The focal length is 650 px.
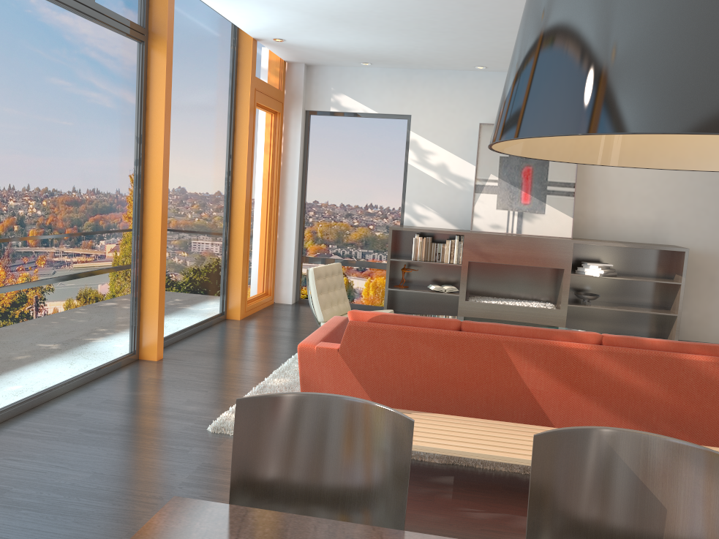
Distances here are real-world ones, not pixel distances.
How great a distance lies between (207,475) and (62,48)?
9.57 ft

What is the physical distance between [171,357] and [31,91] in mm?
2526

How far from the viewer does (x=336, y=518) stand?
1.77 m

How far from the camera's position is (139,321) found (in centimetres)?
552

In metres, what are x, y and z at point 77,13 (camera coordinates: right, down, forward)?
(-1.90, -1.73, 4.38)

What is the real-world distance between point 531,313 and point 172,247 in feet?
13.5

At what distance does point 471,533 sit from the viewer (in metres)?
3.00

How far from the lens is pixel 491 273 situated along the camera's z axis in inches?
301

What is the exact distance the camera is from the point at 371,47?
23.5ft

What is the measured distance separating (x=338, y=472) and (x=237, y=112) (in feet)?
19.8

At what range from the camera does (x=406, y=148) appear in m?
8.38

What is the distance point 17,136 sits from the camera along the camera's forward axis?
394 centimetres

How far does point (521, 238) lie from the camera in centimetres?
753

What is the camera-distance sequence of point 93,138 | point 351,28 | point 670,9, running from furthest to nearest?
point 351,28 > point 93,138 > point 670,9

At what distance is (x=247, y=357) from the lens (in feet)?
19.2

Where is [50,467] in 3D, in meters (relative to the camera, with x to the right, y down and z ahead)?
(-1.61, 1.04, 3.41)

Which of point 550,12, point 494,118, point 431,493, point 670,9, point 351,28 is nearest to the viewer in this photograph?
point 670,9

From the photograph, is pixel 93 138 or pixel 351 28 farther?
pixel 351 28

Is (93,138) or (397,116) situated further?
(397,116)

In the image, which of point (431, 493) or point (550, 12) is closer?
point (550, 12)

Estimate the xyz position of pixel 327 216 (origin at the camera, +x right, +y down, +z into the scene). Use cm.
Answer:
(-43, -71, 869)

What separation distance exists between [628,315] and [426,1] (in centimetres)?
467

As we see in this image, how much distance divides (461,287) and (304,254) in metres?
2.28
